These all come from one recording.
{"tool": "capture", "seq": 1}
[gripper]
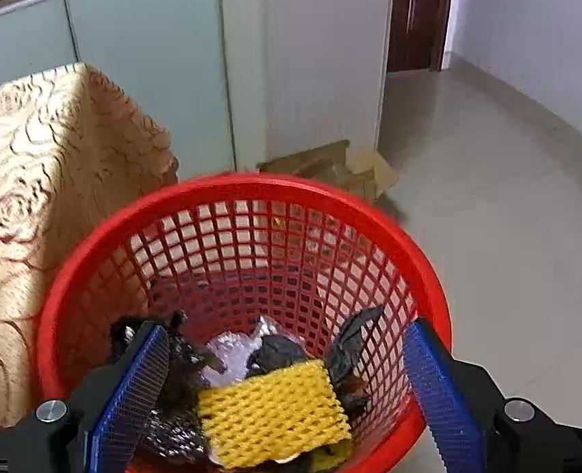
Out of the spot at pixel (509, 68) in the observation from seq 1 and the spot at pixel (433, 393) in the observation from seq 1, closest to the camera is the spot at pixel (433, 393) in the observation from seq 1.
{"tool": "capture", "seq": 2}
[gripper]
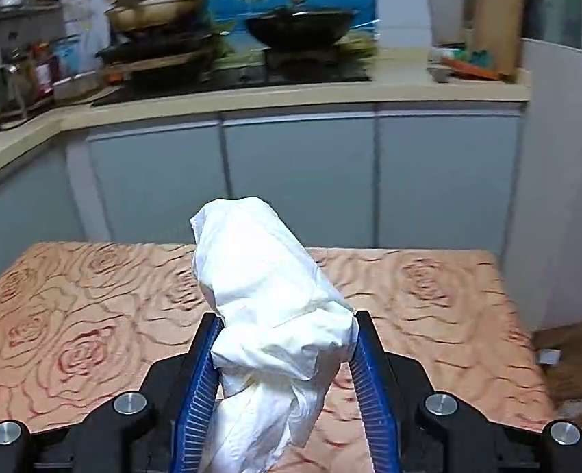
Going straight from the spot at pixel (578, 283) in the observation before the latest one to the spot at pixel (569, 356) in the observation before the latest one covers 27.2 centimetres.
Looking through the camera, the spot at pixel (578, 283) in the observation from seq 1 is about 103.6 centimetres away.
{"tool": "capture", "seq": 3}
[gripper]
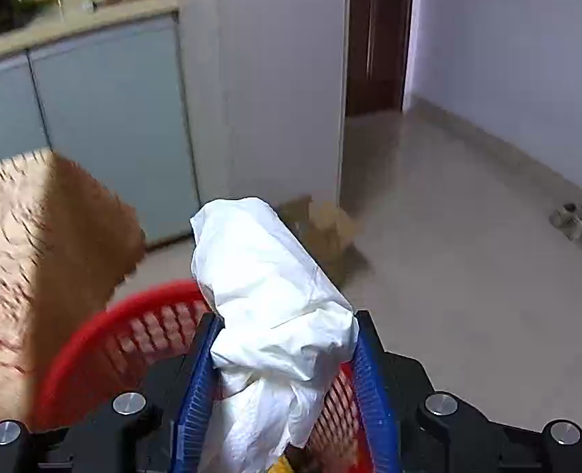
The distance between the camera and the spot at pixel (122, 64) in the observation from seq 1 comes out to 93.9 centimetres.
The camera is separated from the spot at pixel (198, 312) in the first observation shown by 31.3 centimetres.
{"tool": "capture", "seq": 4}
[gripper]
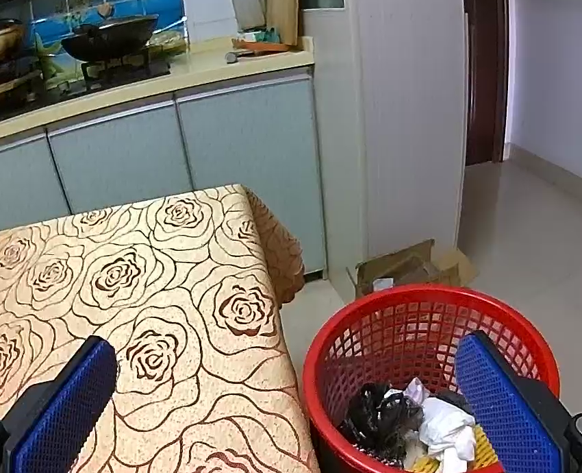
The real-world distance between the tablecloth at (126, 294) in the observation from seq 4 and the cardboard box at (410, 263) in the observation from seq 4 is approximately 89.4 centimetres.
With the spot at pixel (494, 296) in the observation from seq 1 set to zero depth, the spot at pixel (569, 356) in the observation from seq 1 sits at -15.4 centimetres.
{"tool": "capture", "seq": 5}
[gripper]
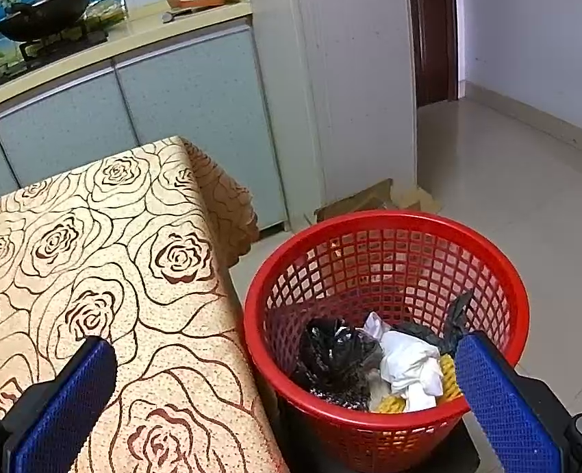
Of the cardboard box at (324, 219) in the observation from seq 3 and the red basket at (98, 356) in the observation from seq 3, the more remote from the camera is the cardboard box.
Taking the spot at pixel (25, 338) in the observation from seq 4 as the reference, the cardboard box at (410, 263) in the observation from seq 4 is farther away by 78.9 centimetres.
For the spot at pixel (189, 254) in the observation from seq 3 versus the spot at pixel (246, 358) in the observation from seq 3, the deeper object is the spot at pixel (189, 254) in the observation from seq 3.
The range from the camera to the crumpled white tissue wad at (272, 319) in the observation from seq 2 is 10.2 centimetres.
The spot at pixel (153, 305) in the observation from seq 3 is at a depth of 29.2 centimetres.
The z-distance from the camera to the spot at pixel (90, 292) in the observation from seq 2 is 46.1 centimetres.
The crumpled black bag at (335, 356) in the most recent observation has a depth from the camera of 28.0 centimetres.
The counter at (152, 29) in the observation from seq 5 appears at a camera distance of 94.1 centimetres.
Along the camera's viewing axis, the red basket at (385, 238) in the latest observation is 37.8 centimetres out.
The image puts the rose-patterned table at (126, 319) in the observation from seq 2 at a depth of 41.7 centimetres.
